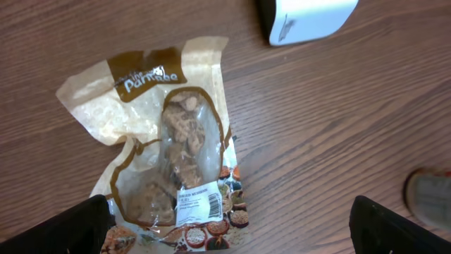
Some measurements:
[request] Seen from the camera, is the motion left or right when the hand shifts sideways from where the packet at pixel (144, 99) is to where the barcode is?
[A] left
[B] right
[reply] B
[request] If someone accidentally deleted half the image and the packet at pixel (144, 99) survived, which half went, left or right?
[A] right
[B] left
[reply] A
